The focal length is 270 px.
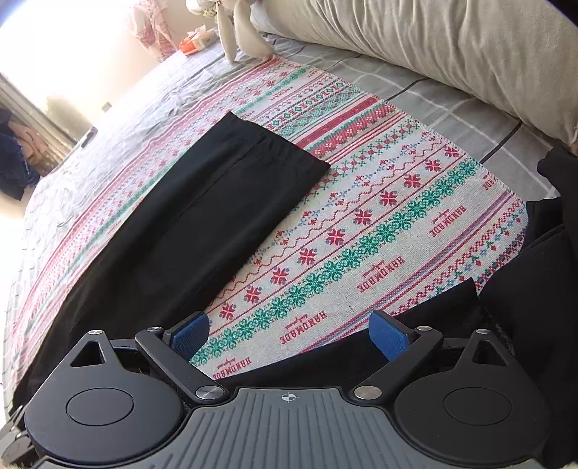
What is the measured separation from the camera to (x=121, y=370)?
5.5 centimetres

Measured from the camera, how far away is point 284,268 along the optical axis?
0.225 m

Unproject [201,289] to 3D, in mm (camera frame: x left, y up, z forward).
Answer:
(82, -36, 237)

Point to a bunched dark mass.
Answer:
[535,288]

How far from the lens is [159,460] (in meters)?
0.032

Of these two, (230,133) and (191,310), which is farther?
(230,133)

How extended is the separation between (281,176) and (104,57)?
234.3 cm

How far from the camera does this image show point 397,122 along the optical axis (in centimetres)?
25.2

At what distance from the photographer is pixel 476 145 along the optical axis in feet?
0.664

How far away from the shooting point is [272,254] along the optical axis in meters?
0.237

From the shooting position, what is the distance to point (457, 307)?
0.493ft

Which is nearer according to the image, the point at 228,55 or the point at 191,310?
the point at 191,310

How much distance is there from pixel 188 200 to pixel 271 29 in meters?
0.441

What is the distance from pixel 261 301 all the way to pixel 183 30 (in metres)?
2.270

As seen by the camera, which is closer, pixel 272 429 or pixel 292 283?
pixel 272 429

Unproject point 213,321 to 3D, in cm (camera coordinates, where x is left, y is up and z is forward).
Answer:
(7.0, -6.4, 22.9)

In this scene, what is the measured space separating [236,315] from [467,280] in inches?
7.21

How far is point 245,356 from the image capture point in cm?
20.3
